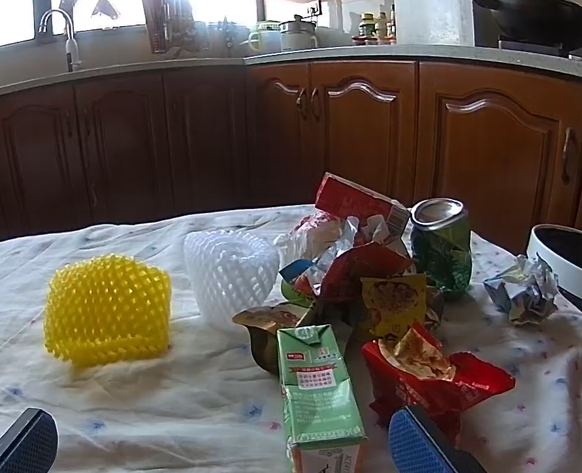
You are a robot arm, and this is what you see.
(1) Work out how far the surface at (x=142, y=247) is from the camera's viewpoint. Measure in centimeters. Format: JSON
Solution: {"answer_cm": 44.5}
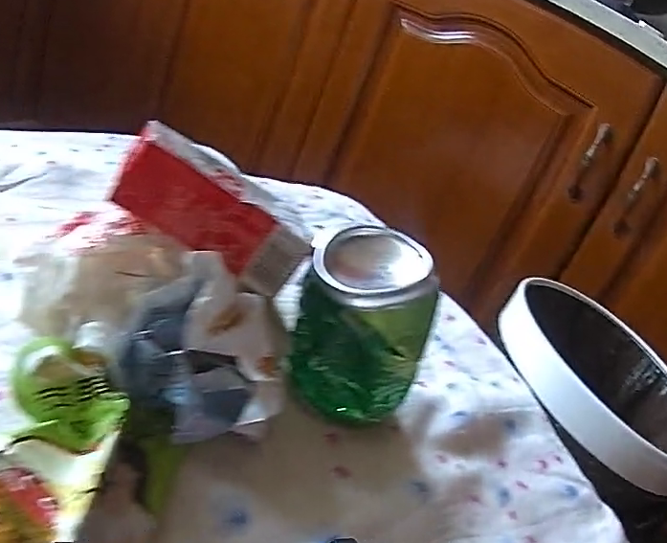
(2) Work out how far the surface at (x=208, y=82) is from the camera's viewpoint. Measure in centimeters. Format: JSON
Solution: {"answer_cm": 108.7}
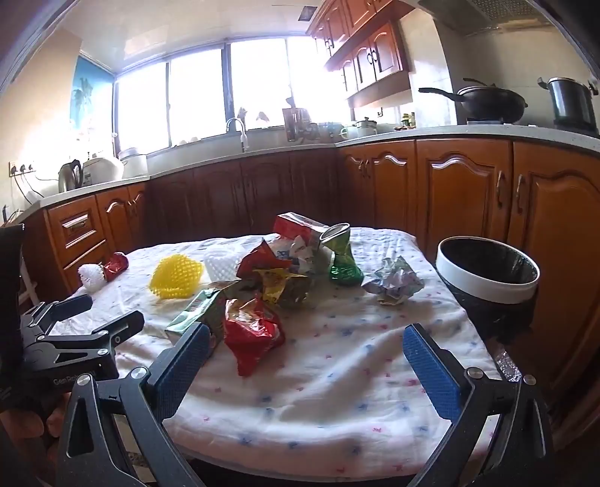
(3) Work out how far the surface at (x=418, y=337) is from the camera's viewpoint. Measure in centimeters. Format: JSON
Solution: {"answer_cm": 9.3}
